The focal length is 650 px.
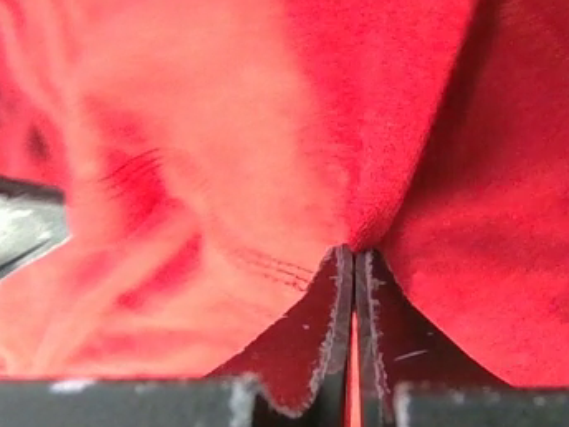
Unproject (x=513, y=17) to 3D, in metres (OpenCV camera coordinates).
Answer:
(0.049, -0.043, 0.133)

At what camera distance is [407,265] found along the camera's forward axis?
0.169m

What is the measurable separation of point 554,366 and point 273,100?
0.338 ft

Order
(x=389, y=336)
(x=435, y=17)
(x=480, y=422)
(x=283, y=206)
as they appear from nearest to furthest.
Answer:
(x=480, y=422) → (x=389, y=336) → (x=435, y=17) → (x=283, y=206)

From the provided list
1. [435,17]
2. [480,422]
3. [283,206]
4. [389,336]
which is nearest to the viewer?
[480,422]

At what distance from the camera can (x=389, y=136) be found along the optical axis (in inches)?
6.22

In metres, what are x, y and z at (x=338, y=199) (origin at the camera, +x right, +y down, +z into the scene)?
(0.013, -0.004, 0.171)

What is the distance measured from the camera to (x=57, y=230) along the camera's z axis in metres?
0.257

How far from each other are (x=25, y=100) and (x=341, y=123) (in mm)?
200

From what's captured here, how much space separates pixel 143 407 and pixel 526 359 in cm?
14.3

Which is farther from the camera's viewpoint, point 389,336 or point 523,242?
point 523,242

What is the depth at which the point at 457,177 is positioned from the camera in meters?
0.155

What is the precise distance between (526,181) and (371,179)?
0.039 m

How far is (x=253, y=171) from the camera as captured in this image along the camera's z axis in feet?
0.646

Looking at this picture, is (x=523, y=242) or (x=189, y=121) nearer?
(x=523, y=242)

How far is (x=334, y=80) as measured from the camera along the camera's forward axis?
0.163m

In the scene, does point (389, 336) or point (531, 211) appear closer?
point (389, 336)

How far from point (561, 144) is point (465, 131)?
23 mm

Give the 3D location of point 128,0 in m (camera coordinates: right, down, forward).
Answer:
(-0.051, -0.069, 0.209)

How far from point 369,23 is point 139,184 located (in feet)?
0.409

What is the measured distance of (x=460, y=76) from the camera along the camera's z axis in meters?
0.146

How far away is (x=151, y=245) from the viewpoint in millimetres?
263

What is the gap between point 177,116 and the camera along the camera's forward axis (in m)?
0.214
